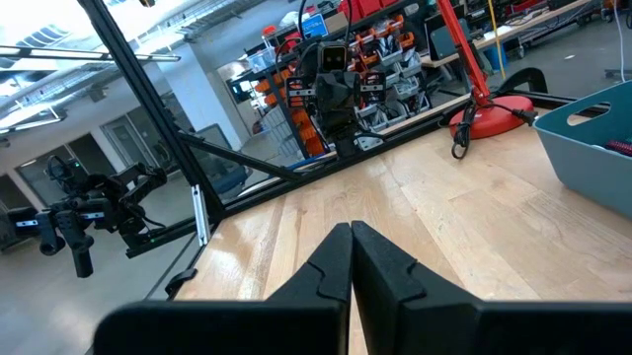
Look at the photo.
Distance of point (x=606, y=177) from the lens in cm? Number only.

28.5

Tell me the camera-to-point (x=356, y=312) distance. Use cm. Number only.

33.4

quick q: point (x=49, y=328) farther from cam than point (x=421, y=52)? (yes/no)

yes

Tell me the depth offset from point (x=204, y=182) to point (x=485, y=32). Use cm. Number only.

158.0

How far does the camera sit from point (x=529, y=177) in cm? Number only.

41.3

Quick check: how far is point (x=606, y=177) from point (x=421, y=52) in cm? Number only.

235.7

